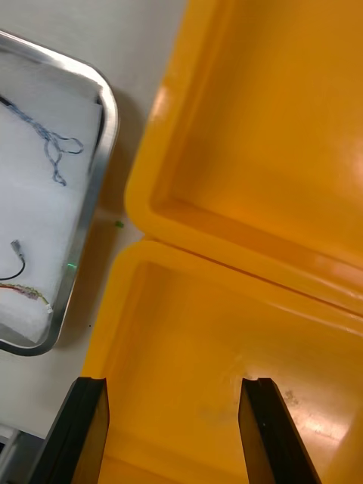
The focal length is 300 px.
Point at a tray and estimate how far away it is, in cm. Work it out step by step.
Location: (101, 152)
Endpoints: (59, 53), (59, 336)
Apparent size = 336 - 53 = 283 px
Physical size ≈ 22.9 cm
Depth = focal length * physical size / apparent size = 300 * 22.9 / 283 = 24.3 cm
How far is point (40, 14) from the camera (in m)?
0.230
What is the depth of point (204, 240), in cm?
19.6
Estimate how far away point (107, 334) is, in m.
0.224
